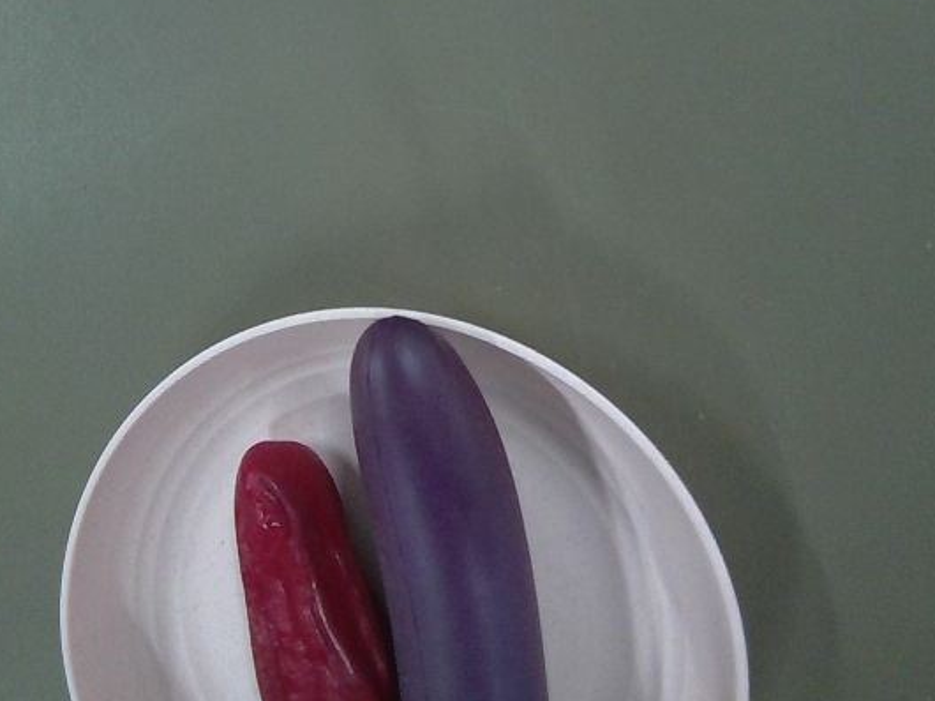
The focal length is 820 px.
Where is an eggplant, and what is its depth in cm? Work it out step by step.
Position in the image: (440, 493)
Edges: (373, 528), (517, 502)
Size in the image = sqrt((517 - 373)^2 + (528 - 502)^2) = 146 px
Actual size: about 3.8 cm
Depth = focal length * actual size / size in the image = 820 * 3.8 / 146 = 21.3 cm
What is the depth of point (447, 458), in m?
0.203
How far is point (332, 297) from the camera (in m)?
0.258
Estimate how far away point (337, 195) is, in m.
0.255
